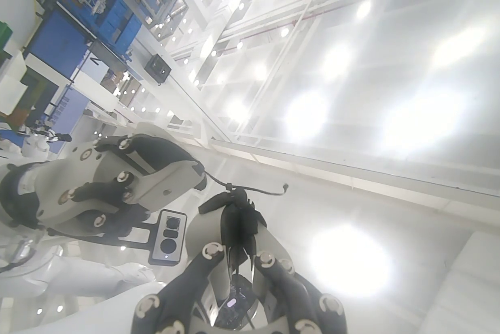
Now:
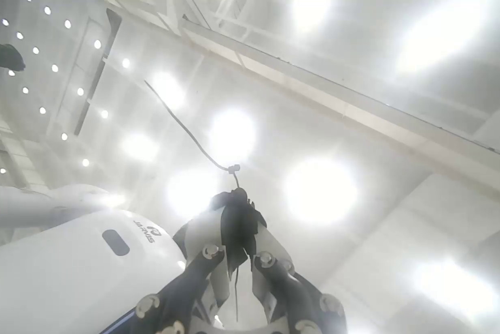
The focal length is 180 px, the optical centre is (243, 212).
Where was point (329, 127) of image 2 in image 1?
[341, 197]
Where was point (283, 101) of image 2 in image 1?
[295, 182]
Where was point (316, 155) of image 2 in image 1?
[335, 223]
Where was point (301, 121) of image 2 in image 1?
[314, 195]
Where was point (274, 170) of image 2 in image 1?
[295, 240]
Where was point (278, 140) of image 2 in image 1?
[295, 213]
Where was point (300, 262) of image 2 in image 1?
out of view
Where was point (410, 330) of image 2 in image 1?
out of view
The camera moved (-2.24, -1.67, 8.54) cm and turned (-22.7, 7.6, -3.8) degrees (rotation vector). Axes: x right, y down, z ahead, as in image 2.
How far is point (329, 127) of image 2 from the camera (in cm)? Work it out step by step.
In image 1: (341, 197)
Lens distortion: small
With the camera's turn undone = (341, 197) rotated by (22.7, -7.6, 3.8) degrees = (324, 129)
Parallax in x = 324 - 329 = -5 px, too small to triangulate
Estimated depth ≈ 230.7 cm
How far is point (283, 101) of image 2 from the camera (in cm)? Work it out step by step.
In image 1: (295, 182)
Lens distortion: small
With the camera's turn undone = (295, 182) rotated by (22.7, -7.6, 3.8) degrees = (280, 105)
Parallax in y = 105 - 101 = 4 px, too small to triangulate
Estimated depth ≈ 247.6 cm
